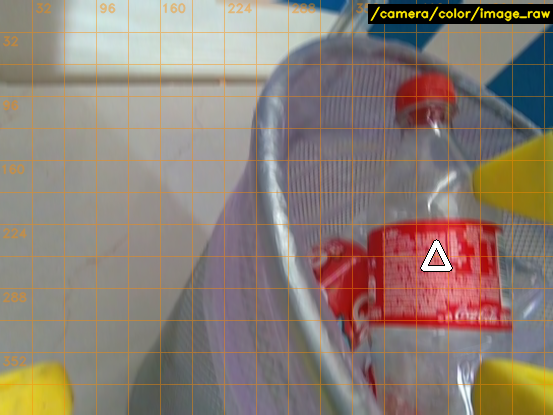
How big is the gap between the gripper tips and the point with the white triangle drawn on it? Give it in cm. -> 11 cm
